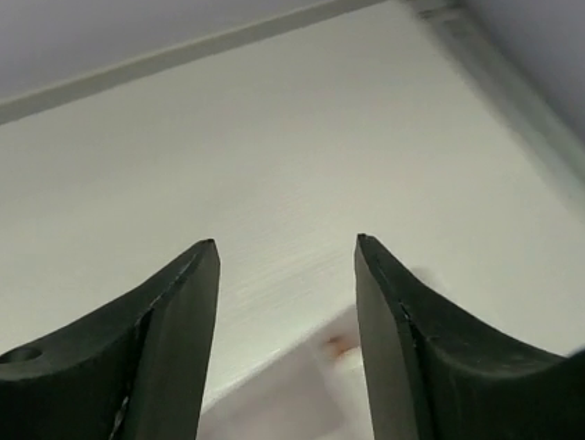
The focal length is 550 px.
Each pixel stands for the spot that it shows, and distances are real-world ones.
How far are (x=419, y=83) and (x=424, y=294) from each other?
370 millimetres

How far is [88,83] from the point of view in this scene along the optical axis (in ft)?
1.52

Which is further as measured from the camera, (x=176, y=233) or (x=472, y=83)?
(x=472, y=83)

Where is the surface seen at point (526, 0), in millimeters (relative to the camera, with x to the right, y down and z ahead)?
(212, -198, 476)

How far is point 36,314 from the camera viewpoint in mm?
358

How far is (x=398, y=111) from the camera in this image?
1.402 ft

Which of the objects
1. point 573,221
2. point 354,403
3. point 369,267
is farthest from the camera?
point 573,221

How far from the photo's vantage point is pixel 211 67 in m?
0.46

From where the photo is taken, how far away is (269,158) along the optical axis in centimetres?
41.1

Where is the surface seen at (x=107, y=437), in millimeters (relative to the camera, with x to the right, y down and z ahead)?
(-24, 28, 73)

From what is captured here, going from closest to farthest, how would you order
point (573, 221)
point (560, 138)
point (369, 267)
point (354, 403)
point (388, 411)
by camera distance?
point (388, 411)
point (369, 267)
point (354, 403)
point (573, 221)
point (560, 138)

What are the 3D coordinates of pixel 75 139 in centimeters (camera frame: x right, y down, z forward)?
(-17.0, -6.3, 42.9)

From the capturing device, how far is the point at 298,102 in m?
0.44

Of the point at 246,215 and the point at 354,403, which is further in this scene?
the point at 246,215

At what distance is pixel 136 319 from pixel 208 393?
0.825ft

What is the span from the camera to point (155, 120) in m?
0.43

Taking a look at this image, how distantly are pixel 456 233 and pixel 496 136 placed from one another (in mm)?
94

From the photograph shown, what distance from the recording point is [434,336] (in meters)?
0.08

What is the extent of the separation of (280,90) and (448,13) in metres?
0.18

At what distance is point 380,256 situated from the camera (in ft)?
0.42

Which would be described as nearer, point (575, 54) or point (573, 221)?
point (573, 221)

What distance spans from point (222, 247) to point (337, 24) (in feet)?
0.79
